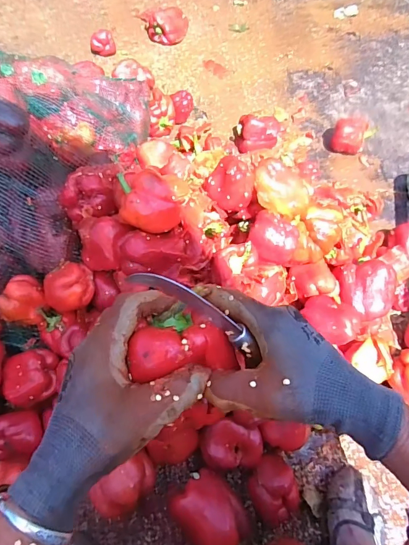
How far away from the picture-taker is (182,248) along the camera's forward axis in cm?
59.5

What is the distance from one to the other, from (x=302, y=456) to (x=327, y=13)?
4.792 feet

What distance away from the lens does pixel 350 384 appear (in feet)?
0.856

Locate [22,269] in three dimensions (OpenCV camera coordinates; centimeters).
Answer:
(-33.7, -0.5, 70.8)

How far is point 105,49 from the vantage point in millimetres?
1212

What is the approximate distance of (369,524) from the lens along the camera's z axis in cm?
59.6

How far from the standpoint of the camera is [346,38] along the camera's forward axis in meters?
1.307

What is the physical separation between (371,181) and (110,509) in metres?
0.916

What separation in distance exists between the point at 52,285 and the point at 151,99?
619 mm

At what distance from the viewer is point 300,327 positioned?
27.9 centimetres

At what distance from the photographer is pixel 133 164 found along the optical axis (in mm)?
921

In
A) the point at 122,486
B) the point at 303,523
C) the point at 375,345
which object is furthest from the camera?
the point at 375,345

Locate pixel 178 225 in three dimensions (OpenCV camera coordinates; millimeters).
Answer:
(-42, -77, 620)

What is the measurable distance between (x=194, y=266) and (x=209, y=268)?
0.027 m

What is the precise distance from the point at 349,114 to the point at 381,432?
3.506 feet

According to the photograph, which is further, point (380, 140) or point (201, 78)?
point (201, 78)

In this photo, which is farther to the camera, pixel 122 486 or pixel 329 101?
pixel 329 101

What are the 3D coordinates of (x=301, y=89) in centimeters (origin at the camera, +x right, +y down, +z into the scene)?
(29.7, -55.9, 116.7)

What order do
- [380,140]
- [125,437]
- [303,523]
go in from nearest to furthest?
[125,437]
[303,523]
[380,140]

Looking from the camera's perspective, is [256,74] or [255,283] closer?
[255,283]

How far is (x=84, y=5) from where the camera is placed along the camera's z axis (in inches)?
54.71

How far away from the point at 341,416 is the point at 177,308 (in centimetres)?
14.1

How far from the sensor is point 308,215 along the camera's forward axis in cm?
66.8
